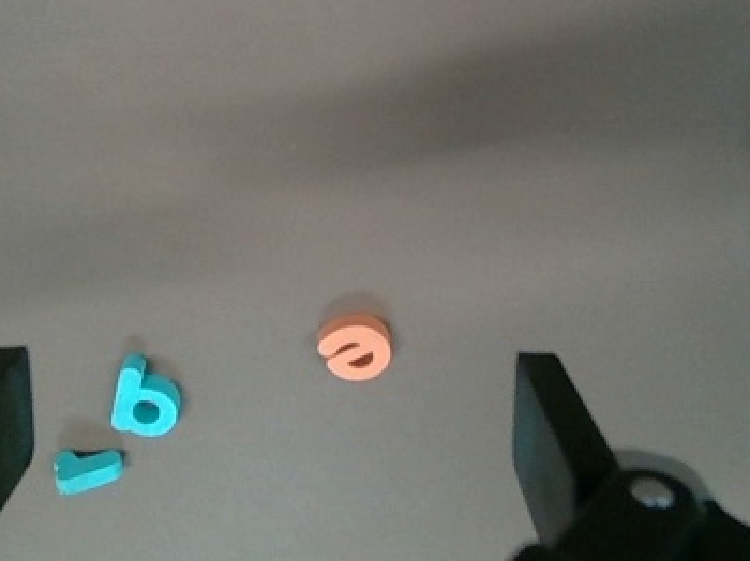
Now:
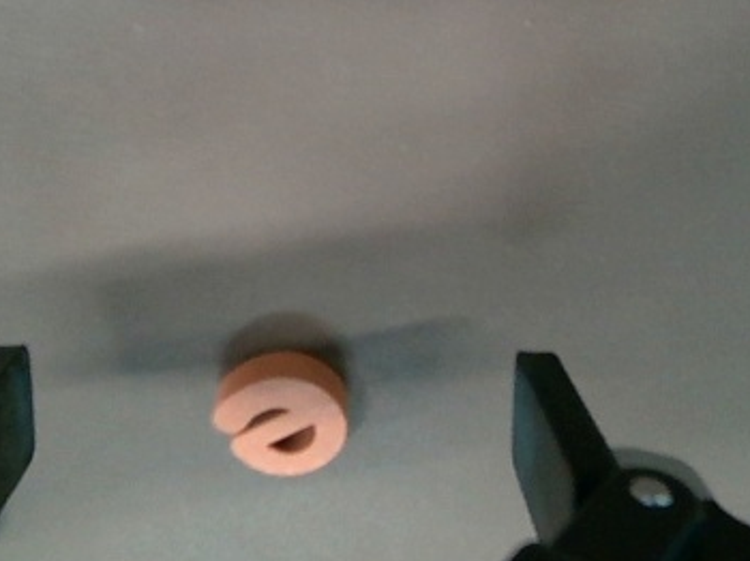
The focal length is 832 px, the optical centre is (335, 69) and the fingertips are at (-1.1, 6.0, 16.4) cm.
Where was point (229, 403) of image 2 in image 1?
[326, 340]
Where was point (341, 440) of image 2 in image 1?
[388, 360]
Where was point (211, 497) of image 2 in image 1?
[308, 392]
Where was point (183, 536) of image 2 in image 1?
[289, 416]
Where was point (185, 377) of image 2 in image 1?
[296, 317]
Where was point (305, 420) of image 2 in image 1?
[368, 349]
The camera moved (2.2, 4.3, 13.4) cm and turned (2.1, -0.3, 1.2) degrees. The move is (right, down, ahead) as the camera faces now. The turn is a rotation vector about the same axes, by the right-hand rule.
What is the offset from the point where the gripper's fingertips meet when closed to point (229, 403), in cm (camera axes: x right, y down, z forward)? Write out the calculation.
In image 1: (326, 340)
Lens distortion: small
Corrected for the turn = (326, 340) rotated by (-2.1, 0.3, -1.2) degrees = (336, 374)
Shift in x = 336 - 229 = 107 px
Pixels from centre = 336 - 335 = 1 px
Depth = (focal length * move right - pixels from centre * move ahead) / shift = (832 * 2.2 - 1 * 13.4) / 107 = (1830.4 - 13.4) / 107 = 1817 / 107 = 17.0 cm
Right of the camera = (x - centre x) * depth / focal length = (229 - 335) * 17.0 / 832 = -2.2 cm
Down from the camera = (y - centre y) * depth / focal length = (403 - 69) * 17.0 / 832 = 6.8 cm
From the fingertips = (right, down, depth) - fingertips = (-2.2, 6.8, 17.0) - (-1.1, 6.0, 16.4) = (-1.1, 0.8, 0.6) cm
Would the fingertips close on that exact spot? maybe
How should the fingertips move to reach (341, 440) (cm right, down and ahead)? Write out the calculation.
In image 1: (388, 360)
Lens distortion: small
Corrected for the turn = (388, 360) rotated by (-2.1, 0.3, -1.2) degrees = (400, 394)
Shift in x = 400 - 341 = 59 px
Pixels from centre = 400 - 335 = 65 px
Depth = (focal length * move right - pixels from centre * move ahead) / shift = (832 * 2.2 - 65 * 13.4) / 59 = (1830.4 - 871) / 59 = 959.4 / 59 = 16.3 cm
Right of the camera = (x - centre x) * depth / focal length = (341 - 335) * 16.3 / 832 = 0.1 cm
Down from the camera = (y - centre y) * depth / focal length = (440 - 69) * 16.3 / 832 = 7.3 cm
From the fingertips = (right, down, depth) - fingertips = (0.1, 7.3, 16.3) - (-1.1, 6.0, 16.4) = (1.2, 1.3, -0.1) cm
Would the fingertips close on that exact spot? maybe
